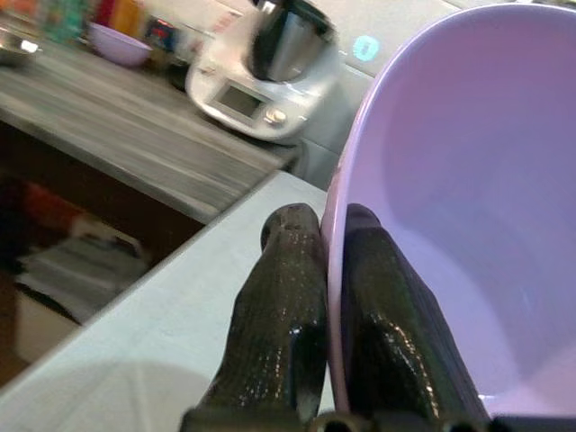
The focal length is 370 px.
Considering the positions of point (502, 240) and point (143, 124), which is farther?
point (143, 124)

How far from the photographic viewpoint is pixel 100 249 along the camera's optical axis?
0.95 metres

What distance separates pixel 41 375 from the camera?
16.9 centimetres

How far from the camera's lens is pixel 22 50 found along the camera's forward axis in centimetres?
54.6

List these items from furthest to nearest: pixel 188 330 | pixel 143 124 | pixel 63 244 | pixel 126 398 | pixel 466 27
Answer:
1. pixel 63 244
2. pixel 143 124
3. pixel 188 330
4. pixel 126 398
5. pixel 466 27

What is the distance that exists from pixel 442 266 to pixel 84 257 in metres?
0.96

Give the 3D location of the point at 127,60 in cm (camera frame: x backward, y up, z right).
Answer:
(-91.0, 37.5, -40.3)

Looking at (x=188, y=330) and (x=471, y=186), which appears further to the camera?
(x=188, y=330)

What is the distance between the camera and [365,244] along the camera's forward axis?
0.07 m

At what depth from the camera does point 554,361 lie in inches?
5.21

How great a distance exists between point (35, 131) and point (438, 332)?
481mm

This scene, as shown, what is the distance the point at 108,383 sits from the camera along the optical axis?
178mm

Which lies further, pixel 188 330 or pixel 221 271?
pixel 221 271

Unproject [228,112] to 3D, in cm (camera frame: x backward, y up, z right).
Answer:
(-77.2, 20.7, -12.7)

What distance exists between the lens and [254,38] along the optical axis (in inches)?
30.98

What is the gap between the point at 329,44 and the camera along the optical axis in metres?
0.84

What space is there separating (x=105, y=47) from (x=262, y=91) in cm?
41.4

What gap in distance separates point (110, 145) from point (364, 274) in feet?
1.47

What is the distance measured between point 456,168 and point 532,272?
5.1 centimetres

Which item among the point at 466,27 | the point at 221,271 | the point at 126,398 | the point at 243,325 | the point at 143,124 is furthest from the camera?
the point at 143,124

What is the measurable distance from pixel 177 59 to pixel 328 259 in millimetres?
1081

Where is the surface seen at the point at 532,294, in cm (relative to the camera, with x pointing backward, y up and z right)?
(-13.6, -3.2, 9.2)

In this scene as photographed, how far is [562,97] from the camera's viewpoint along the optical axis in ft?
0.36
